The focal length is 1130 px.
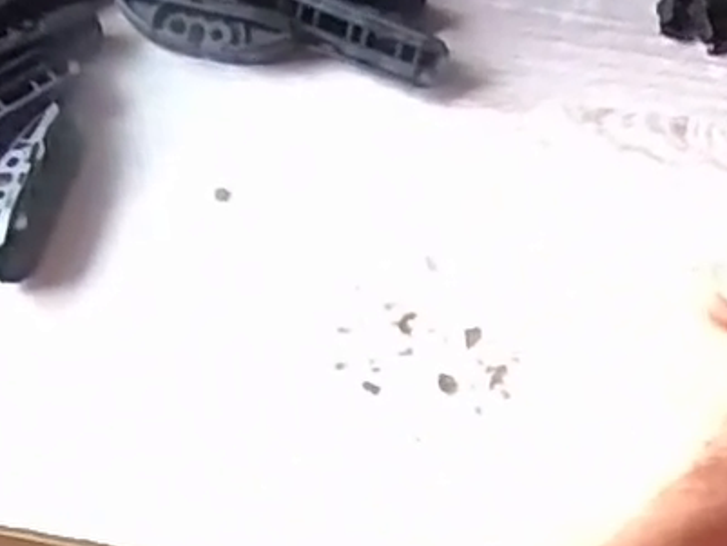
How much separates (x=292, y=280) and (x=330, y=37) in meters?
0.10

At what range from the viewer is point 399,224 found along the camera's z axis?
1.371 feet

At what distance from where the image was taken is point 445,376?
388 millimetres

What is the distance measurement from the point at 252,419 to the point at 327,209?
0.09 metres

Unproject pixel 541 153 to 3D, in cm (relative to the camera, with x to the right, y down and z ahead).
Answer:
(6.7, -4.5, 43.2)

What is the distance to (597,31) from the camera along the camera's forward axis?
1.511ft

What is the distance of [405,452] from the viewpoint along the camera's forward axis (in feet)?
1.23

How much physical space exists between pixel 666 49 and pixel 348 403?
0.20 meters

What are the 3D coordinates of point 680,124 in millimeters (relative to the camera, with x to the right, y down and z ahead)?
(121, -57, 438)

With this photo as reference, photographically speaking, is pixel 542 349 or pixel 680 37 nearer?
pixel 542 349

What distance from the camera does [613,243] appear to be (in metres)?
0.41

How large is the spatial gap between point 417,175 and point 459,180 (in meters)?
0.02

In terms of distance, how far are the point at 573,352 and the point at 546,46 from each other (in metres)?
0.14

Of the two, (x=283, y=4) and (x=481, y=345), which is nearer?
(x=481, y=345)

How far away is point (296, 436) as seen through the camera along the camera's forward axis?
38.1 cm

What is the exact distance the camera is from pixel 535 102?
443 mm

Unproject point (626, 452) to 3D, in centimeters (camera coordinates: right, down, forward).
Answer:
(8.5, 5.8, 36.8)

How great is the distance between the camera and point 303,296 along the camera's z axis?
0.41 meters

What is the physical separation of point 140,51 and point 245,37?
0.04 metres

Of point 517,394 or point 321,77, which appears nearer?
point 517,394

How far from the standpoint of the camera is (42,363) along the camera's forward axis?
0.40 meters
